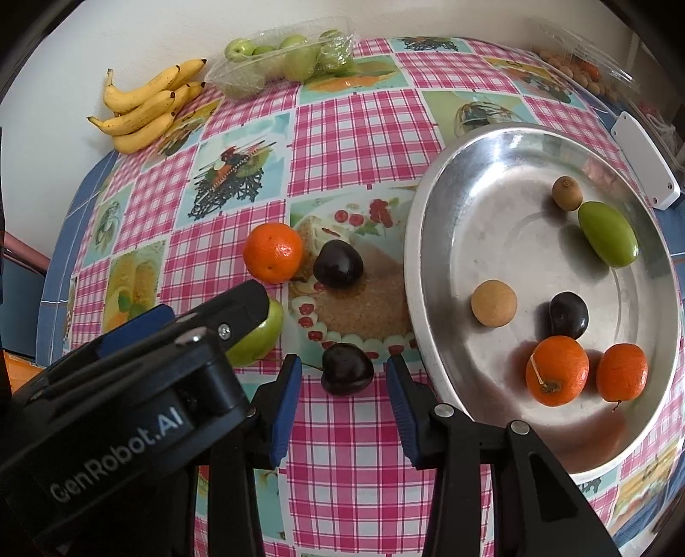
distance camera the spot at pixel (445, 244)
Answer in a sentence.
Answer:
The estimated depth of the spot at pixel (445, 244) from the camera is 14.1 centimeters.
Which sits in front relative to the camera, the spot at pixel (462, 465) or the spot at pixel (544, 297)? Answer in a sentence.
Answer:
Out of the spot at pixel (462, 465) and the spot at pixel (544, 297), closest to the camera is the spot at pixel (462, 465).
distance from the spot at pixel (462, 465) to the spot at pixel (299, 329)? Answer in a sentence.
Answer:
The vector from the spot at pixel (462, 465) to the spot at pixel (299, 329) has a length of 12.3 centimeters.
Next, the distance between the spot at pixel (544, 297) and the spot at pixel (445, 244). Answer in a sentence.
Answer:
Between the spot at pixel (544, 297) and the spot at pixel (445, 244), the distance is 7.5 centimeters.
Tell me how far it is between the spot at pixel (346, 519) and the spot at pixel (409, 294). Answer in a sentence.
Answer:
The spot at pixel (346, 519) and the spot at pixel (409, 294) are 13.9 centimeters apart.
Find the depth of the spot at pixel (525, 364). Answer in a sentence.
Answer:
The spot at pixel (525, 364) lies at roughly 12.1 centimeters from the camera.
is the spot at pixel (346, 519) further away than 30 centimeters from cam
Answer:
No.
